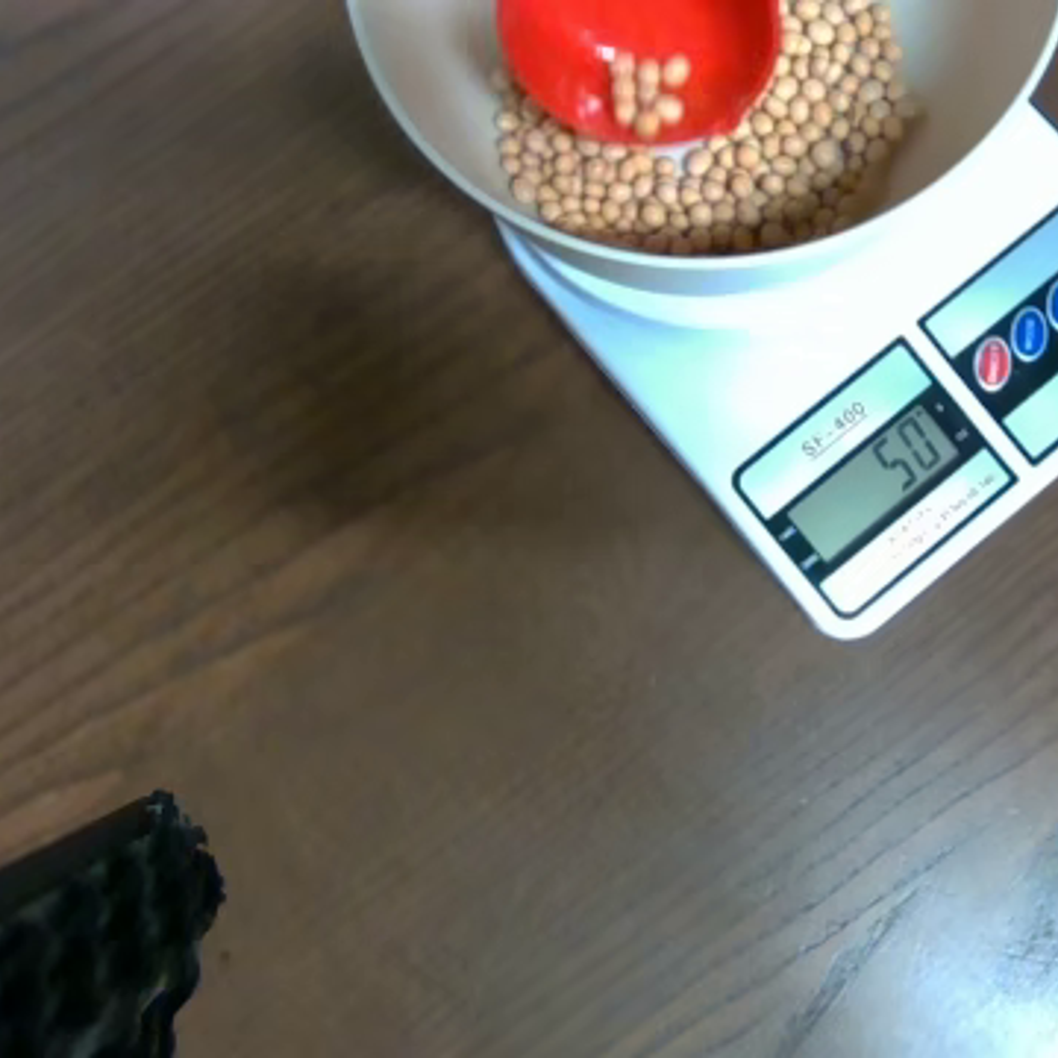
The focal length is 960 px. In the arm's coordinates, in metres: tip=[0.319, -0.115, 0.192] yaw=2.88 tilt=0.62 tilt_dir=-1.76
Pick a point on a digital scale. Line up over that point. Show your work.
Digital scale: pixel (874, 398)
Spot straight below the gripper: (689, 743)
Offset right in the picture ≈ 0.054 m
Offset up in the picture ≈ 0.103 m
Picture right, in the arm's axes = (cos(yaw), sin(yaw)) = (cos(2.88), sin(2.88)) = (-0.966, 0.259)
Picture up, in the arm's axes = (-sin(yaw), cos(yaw)) = (-0.259, -0.966)
Move = offset right × picture right + offset up × picture up = 0.054 × (-0.966, 0.259) + 0.103 × (-0.259, -0.966) = (-0.079, -0.086) m
New position = tip + move = (0.319, -0.115) + (-0.079, -0.086) = (0.240, -0.201) m
Length of the move = √((-0.079)² + (-0.086)²) = 0.117 m
Lined up already (within 0.02 m)? 0.117 ≥ 0.02, so no
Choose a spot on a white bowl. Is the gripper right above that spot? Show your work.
White bowl: pixel (980, 54)
Spot straight below the gripper: (689, 743)
Offset right in the picture ≈ 0.073 m
Offset up in the picture ≈ 0.176 m
Picture right, in the arm's axes = (cos(yaw), sin(yaw)) = (cos(2.88), sin(2.88)) = (-0.966, 0.259)
Picture up, in the arm's axes = (-sin(yaw), cos(yaw)) = (-0.259, -0.966)
Move = offset right × picture right + offset up × picture up = 0.073 × (-0.966, 0.259) + 0.176 × (-0.259, -0.966) = (-0.116, -0.151) m
New position = tip + move = (0.319, -0.115) + (-0.116, -0.151) = (0.203, -0.266) m
Length of the move = √((-0.116)² + (-0.151)²) = 0.190 m
Lined up (within 0.02 m)? 0.190 ≥ 0.02, so no
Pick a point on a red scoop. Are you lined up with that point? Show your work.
Red scoop: pixel (574, 45)
Spot straight below the gripper: (689, 743)
Offset right in the picture ≈ -0.030 m
Offset up in the picture ≈ 0.177 m
Picture right, in the arm's axes = (cos(yaw), sin(yaw)) = (cos(2.88), sin(2.88)) = (-0.966, 0.259)
Picture up, in the arm's axes = (-sin(yaw), cos(yaw)) = (-0.259, -0.966)
Move = offset right × picture right + offset up × picture up = -0.030 × (-0.966, 0.259) + 0.177 × (-0.259, -0.966) = (-0.017, -0.179) m
New position = tip + move = (0.319, -0.115) + (-0.017, -0.179) = (0.302, -0.294) m
Length of the move = √((-0.017)² + (-0.179)²) = 0.180 m
Lined up (within 0.02 m)? 0.180 ≥ 0.02, so no
